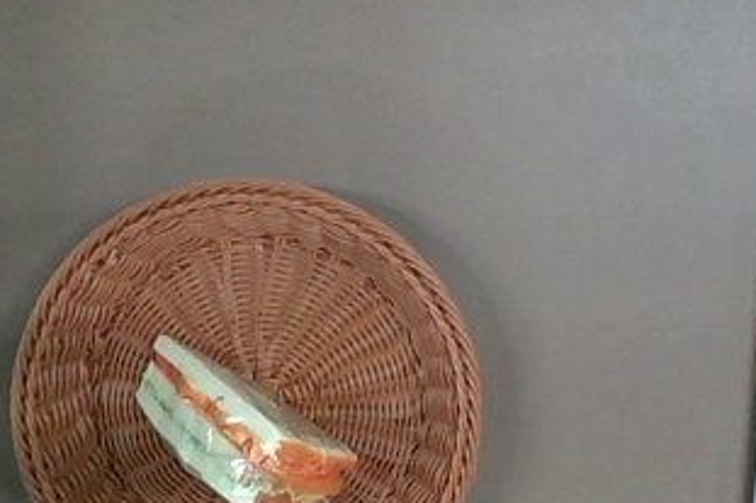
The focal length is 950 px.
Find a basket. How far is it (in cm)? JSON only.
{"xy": [395, 295], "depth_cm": 61.4}
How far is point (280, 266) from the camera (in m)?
0.622
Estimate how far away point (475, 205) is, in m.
0.632
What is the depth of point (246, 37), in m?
0.618
